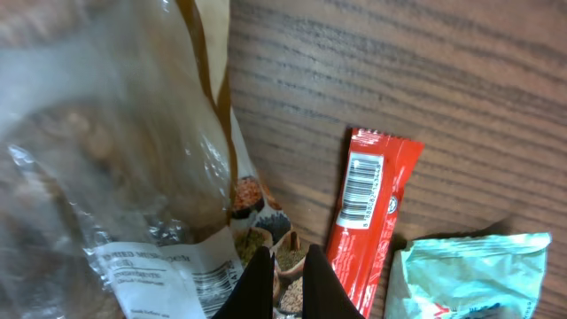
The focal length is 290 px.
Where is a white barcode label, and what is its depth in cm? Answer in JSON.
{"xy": [363, 182], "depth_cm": 12.2}
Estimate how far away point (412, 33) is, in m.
0.118
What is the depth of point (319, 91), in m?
0.117
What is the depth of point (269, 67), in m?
0.111
